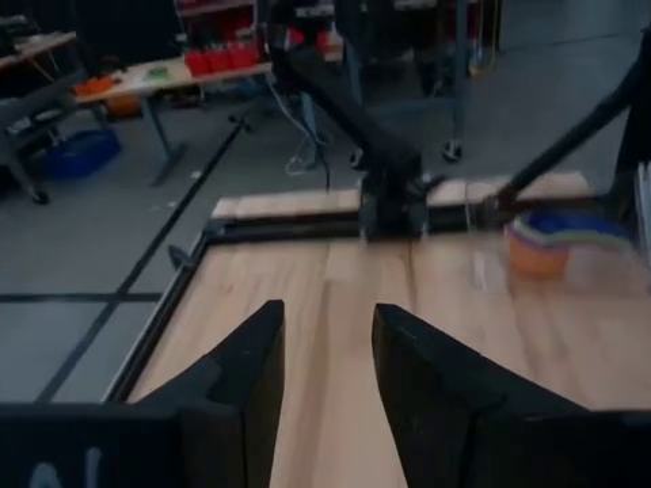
Find out if point [425, 96] is farther than 20 feet from the camera
Write 1 for yes and 0 for no.
0
Give the range difference of point [198, 109] relative to point [67, 359]. (in feet)
9.6 feet
Relative to the camera, is the basket near [540, 252] farther off than point [323, 167]? Write 1 for yes and 0 for no.
0
Which is the far one, point [29, 57] or point [168, 336]?
point [29, 57]
